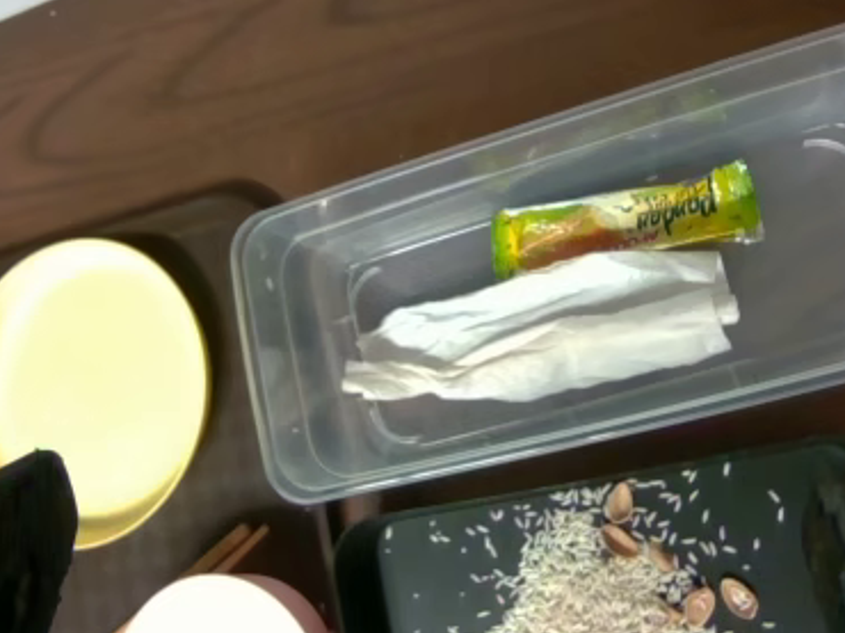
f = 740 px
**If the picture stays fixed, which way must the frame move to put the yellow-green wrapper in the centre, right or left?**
right

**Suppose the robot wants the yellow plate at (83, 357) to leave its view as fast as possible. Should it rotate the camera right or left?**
right

